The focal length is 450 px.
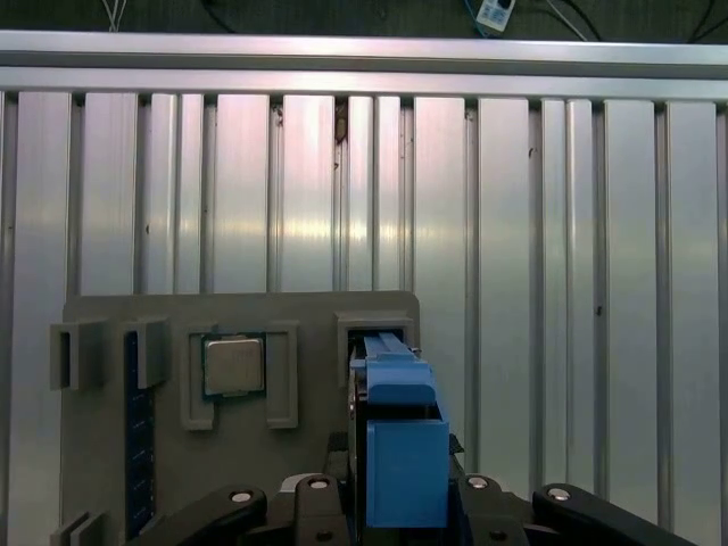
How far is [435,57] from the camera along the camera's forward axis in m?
0.278

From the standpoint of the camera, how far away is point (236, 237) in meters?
0.273

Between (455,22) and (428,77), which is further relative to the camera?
(455,22)

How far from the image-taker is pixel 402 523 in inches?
4.36

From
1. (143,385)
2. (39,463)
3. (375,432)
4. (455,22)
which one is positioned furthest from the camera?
(455,22)

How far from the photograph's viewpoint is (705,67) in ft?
0.925

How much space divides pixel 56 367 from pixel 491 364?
0.804ft

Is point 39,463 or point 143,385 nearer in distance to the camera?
point 143,385

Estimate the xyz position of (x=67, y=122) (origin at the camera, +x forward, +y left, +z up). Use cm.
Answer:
(27.2, 17.9, 9.5)

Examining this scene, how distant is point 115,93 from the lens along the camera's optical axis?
10.72 inches

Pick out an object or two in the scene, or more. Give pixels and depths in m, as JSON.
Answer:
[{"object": "small square silver chip", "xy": [233, 366], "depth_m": 0.253}]

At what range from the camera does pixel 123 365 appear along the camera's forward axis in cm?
23.6

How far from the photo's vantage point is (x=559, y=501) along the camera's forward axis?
105 mm

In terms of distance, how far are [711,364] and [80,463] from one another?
1.265ft

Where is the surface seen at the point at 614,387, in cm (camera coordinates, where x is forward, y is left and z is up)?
(27.6, -15.6, -6.7)

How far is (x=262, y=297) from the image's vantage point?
10.36 inches

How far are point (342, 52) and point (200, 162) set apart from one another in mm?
110

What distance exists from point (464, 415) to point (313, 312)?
0.111 metres
